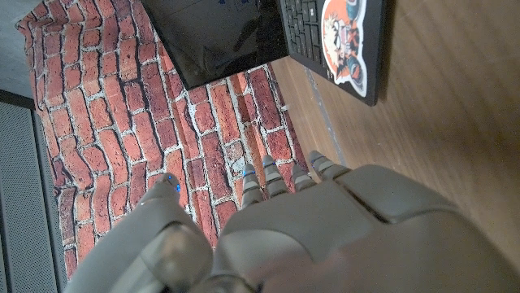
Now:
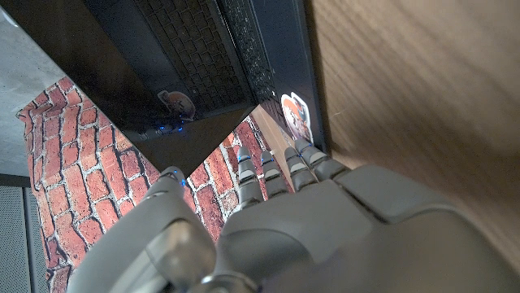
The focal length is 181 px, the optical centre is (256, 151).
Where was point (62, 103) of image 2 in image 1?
[63, 19]
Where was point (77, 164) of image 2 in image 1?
[80, 89]
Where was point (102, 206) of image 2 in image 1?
[105, 136]
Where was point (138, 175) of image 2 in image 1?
[142, 110]
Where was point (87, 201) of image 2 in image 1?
[90, 128]
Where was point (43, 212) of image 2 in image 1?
[48, 132]
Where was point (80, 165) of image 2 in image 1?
[83, 90]
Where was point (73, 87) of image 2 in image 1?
[74, 1]
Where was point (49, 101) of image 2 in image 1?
[49, 14]
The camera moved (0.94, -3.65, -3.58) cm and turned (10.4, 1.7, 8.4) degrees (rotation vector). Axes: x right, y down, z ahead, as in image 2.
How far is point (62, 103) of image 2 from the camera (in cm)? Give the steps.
In image 1: (63, 19)
Lens distortion: small, but non-square pixels can throw off triangulation
Depth by eye ≈ 82.3 cm
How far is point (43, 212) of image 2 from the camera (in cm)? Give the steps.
In image 1: (48, 132)
Lens distortion: small, but non-square pixels can throw off triangulation
Depth by eye ≈ 63.8 cm
